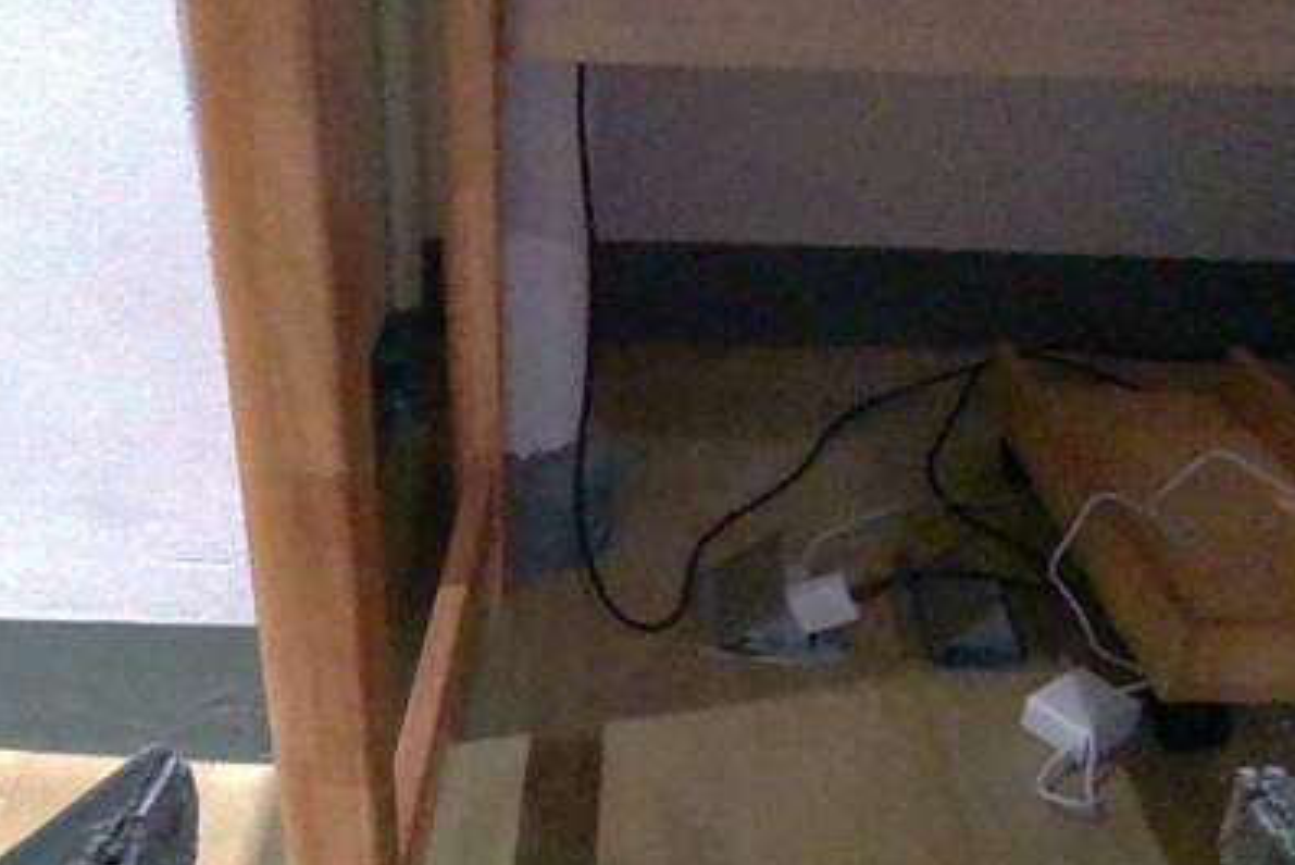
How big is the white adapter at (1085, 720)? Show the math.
Actual span ≈ 6.3 cm
Edge pixels: (1039, 692), (1123, 743)
Span in pixels = sqrt((1123 - 1039)^2 + (743 - 692)^2) = 98 px
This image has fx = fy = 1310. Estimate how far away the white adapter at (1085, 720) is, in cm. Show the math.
Distance from the camera = focal length * actual span / span in pixels = 1310 * 6.3 / 98 = 84.2 cm
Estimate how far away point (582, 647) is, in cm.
96.3
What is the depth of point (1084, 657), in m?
0.968
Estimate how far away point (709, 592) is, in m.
1.018
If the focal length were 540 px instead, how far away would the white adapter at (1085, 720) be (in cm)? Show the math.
Distance from the camera = focal length * actual span / span in pixels = 540 * 6.3 / 98 = 34.7 cm
